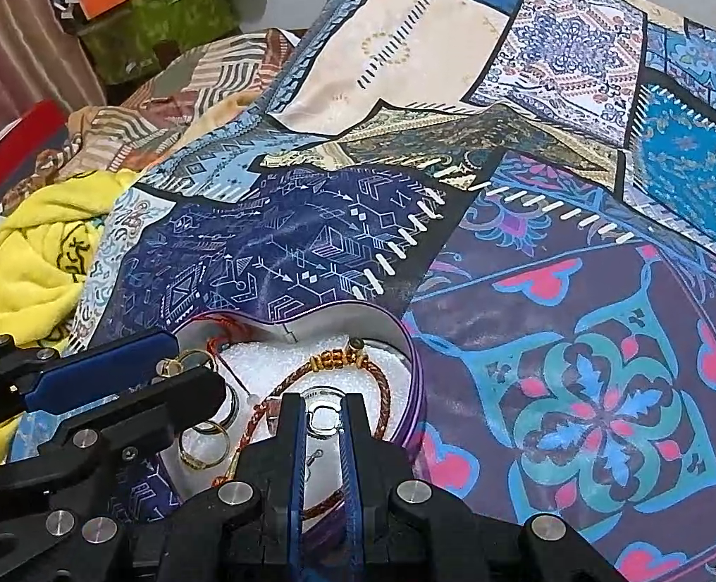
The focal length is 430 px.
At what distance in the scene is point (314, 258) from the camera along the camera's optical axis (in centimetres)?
20.3

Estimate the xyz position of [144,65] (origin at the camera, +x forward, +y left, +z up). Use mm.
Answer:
(1233, 720, 793)

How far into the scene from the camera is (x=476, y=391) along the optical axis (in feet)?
0.526

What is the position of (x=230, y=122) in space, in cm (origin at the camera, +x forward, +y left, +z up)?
(38.6, 12.0, 16.3)

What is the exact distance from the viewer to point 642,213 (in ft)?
0.696

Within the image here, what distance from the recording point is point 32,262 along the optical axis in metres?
0.346

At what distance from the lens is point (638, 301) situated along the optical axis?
0.159 metres

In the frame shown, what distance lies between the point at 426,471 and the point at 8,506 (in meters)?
0.133

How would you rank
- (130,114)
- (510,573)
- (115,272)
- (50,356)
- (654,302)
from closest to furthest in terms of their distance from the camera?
(510,573) < (50,356) < (654,302) < (115,272) < (130,114)

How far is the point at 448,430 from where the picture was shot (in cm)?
15.5

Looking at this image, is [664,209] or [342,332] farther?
[664,209]

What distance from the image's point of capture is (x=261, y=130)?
15.18 inches

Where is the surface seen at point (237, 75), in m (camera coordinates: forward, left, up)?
(0.812, 0.244, 0.458)

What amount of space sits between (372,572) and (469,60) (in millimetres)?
488

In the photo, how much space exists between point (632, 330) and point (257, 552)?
0.159 metres

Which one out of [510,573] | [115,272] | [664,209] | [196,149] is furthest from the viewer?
[196,149]

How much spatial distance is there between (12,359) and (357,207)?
6.57 inches

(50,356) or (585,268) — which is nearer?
(50,356)

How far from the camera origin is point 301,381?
153 mm

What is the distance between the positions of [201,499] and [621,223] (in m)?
0.214

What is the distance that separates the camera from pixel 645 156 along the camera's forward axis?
324mm

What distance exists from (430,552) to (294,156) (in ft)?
0.874

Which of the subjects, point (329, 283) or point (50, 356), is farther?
point (329, 283)
